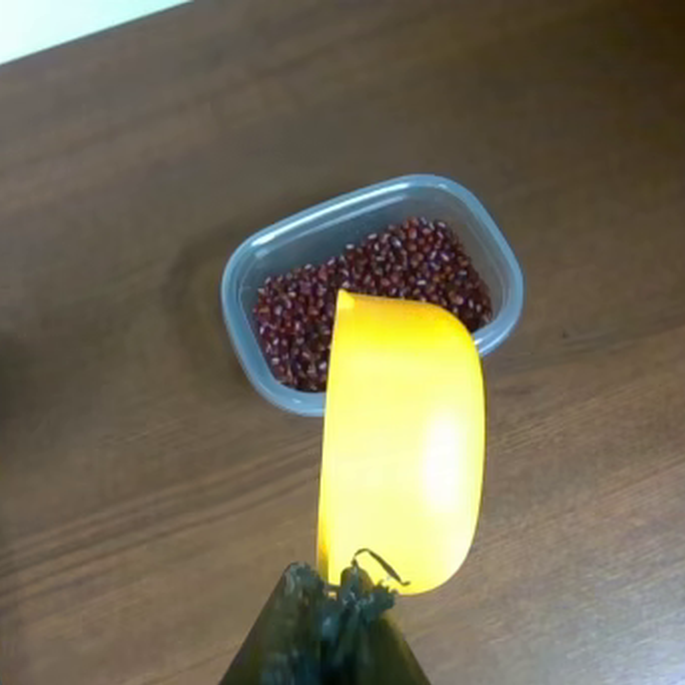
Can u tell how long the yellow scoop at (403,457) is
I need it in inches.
1.8 inches.

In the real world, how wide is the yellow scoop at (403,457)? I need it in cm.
2.6 centimeters.

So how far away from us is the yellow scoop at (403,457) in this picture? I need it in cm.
10.3 centimeters.

